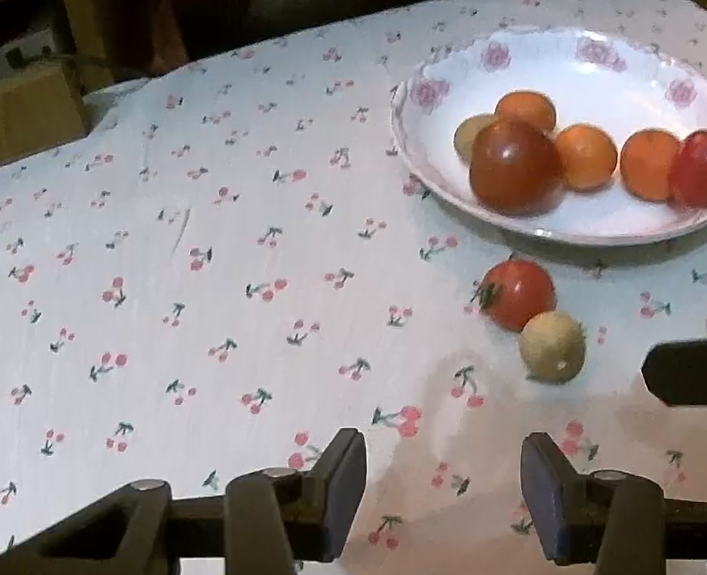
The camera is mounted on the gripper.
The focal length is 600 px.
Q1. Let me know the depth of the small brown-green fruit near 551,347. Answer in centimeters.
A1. It's roughly 20.6 centimeters from the lens.

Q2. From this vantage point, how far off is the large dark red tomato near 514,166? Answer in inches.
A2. The large dark red tomato near 514,166 sits about 9.5 inches away.

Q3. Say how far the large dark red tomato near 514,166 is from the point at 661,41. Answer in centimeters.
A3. About 23.4 centimeters apart.

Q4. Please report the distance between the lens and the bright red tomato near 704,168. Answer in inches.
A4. The bright red tomato near 704,168 sits about 8.6 inches away.

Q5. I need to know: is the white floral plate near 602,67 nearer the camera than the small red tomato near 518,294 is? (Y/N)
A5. N

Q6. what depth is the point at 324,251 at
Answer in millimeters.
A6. The depth is 276 millimeters.

